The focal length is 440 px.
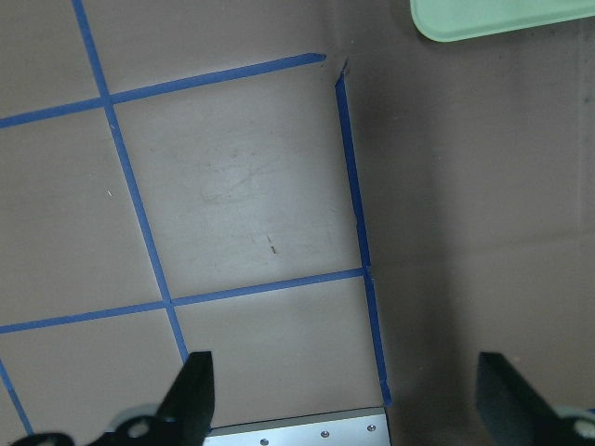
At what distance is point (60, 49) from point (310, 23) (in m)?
0.249

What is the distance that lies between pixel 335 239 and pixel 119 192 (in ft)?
0.802

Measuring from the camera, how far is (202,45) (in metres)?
0.428

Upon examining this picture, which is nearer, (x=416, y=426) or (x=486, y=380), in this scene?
(x=486, y=380)

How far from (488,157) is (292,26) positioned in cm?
24.3

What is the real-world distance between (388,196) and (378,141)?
6.1 cm

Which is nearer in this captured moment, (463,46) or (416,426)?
(463,46)

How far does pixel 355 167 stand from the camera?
466 millimetres

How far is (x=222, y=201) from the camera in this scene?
1.574 ft

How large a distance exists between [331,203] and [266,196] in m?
0.072

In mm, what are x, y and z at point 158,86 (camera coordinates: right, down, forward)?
(-149, -138, 441)

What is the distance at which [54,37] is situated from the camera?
0.427 m

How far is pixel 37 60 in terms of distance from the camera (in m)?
0.434

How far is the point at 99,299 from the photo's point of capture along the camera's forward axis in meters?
0.523

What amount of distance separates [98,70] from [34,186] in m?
0.150

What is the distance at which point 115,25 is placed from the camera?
423mm

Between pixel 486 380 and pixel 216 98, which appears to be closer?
pixel 486 380

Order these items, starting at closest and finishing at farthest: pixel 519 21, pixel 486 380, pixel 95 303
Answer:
pixel 486 380
pixel 519 21
pixel 95 303

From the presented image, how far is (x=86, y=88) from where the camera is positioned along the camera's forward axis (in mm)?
442

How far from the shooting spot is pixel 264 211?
0.483 metres

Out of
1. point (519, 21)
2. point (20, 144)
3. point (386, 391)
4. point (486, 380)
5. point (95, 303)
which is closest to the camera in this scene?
point (486, 380)

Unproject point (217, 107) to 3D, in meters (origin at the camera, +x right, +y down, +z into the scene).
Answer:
(-0.091, -0.119, 0.447)

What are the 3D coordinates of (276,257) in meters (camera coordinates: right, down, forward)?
(-0.033, 0.040, 0.501)
